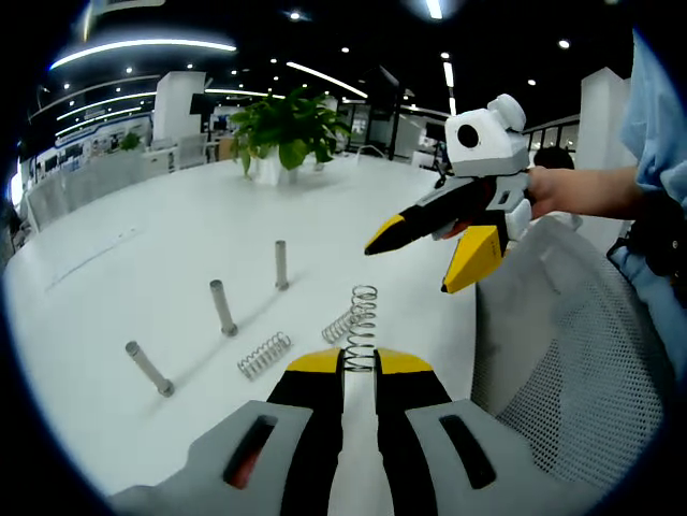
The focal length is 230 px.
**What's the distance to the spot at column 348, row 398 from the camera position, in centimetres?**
15.4cm.

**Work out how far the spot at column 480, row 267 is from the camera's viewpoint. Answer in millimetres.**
128mm.

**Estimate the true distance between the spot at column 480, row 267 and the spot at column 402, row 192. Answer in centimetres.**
67.4cm.

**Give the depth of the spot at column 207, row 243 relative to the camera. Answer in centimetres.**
31.8cm.

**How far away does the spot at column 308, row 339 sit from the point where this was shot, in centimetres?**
20.2cm.

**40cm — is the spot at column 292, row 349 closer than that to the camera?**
Yes.

